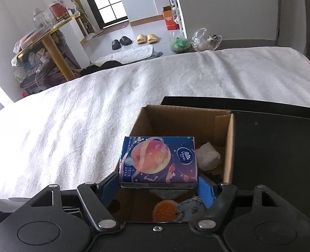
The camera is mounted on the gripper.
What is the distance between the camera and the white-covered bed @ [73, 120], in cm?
It's 49.1 centimeters away.
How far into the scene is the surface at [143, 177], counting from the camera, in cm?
The surface at [143, 177] sits about 11.9 centimeters away.
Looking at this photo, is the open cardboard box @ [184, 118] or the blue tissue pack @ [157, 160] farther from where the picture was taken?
Looks like the open cardboard box.
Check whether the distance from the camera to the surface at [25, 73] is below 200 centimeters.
yes
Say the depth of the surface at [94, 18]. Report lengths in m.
Its depth is about 2.511 meters.
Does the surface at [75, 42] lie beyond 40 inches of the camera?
yes
